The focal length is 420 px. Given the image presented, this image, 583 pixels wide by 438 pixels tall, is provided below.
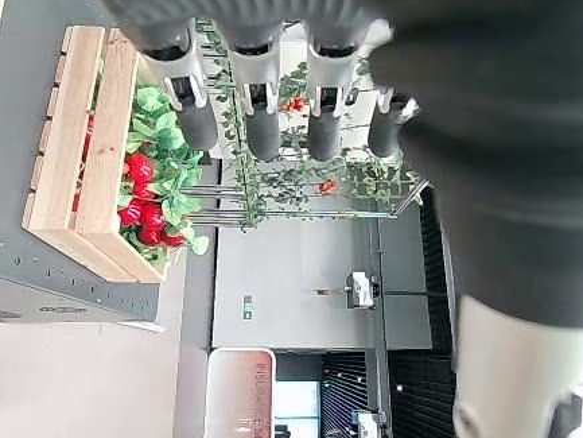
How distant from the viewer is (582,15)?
1.94 inches

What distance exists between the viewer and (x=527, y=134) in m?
0.057

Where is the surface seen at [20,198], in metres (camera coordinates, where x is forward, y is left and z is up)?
(0.469, 0.286, 0.019)

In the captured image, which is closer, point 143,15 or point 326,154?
point 143,15

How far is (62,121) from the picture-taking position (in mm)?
500

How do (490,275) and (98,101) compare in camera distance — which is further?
(98,101)

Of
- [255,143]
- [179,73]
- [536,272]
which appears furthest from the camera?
[255,143]

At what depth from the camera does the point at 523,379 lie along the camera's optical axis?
0.263ft

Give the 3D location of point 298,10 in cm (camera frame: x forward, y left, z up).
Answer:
(8.7, -0.1, 3.9)

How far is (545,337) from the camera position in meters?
0.073

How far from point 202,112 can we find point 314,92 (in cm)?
4.2

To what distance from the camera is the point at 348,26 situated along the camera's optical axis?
0.100m

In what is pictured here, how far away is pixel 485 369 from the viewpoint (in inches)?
3.40

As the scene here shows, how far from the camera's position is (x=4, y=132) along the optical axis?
1.482ft

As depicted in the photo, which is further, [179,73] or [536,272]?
[179,73]

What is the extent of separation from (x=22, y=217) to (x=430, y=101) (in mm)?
507

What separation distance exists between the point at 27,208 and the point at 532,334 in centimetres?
51.5

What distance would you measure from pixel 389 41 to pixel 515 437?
0.085 metres

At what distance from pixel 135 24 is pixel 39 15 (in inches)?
19.32

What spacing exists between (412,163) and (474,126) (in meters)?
0.021

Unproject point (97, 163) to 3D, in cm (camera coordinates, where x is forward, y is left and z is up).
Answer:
(49.3, 21.5, 5.9)

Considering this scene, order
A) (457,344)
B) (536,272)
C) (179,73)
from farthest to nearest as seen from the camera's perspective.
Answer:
1. (179,73)
2. (457,344)
3. (536,272)

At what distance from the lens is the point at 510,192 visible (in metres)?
0.063
